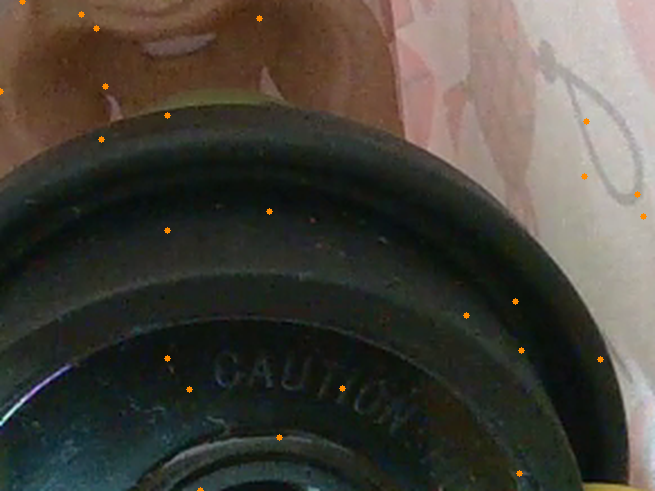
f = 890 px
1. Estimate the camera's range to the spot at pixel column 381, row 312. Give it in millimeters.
76
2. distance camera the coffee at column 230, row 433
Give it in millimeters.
79
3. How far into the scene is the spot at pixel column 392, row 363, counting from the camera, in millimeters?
79
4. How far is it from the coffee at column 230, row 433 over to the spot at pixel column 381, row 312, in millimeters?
17
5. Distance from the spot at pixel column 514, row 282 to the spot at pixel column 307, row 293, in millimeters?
27
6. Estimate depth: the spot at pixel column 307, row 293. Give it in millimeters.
75
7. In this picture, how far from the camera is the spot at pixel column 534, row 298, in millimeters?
93
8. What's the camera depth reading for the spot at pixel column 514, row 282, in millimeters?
92
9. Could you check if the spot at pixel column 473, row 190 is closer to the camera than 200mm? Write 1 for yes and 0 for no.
1
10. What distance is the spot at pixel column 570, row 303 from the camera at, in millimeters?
94
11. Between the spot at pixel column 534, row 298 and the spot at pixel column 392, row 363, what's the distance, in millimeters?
21
